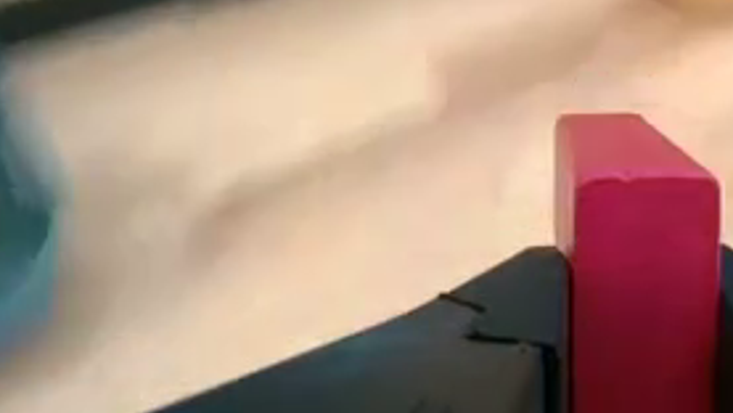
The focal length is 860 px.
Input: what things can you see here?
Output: a block, dark gripper fingers, a pale surface and a blurry teal object
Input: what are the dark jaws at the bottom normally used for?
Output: they're used for gripping and holding things.
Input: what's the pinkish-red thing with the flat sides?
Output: a rectangular block
Input: Distance of the red block located at column 639, row 281 from the lens, in inches? Tell me briefly.
Output: Close to 3.3 inches.
